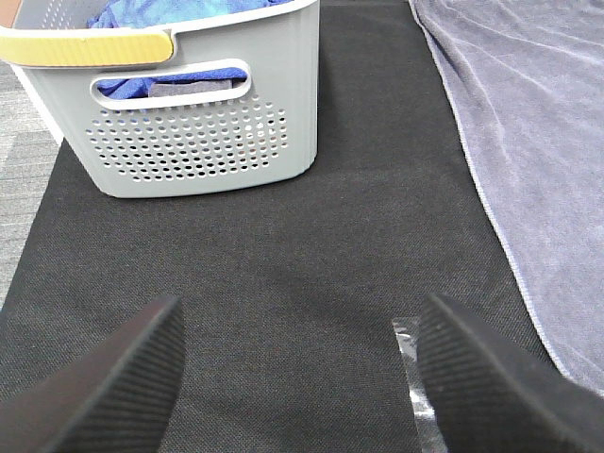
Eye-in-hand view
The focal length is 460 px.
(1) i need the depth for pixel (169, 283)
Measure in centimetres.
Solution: 40.8 centimetres
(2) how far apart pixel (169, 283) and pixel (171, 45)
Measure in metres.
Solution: 0.199 metres
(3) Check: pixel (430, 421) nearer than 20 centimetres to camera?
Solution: no
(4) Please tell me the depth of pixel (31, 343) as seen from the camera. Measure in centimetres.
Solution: 38.0 centimetres
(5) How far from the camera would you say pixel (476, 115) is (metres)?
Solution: 0.520 metres
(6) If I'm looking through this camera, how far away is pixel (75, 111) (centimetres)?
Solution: 37.3 centimetres
